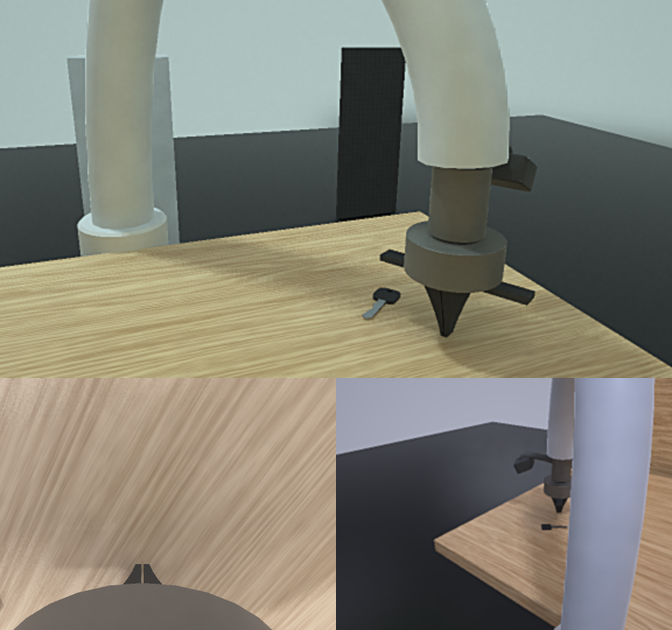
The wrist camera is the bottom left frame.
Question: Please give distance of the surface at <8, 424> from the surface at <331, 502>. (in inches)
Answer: 4.5

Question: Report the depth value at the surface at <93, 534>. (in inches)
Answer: 4.6

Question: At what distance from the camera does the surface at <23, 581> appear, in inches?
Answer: 4.9

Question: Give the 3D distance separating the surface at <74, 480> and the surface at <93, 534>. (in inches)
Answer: 0.9

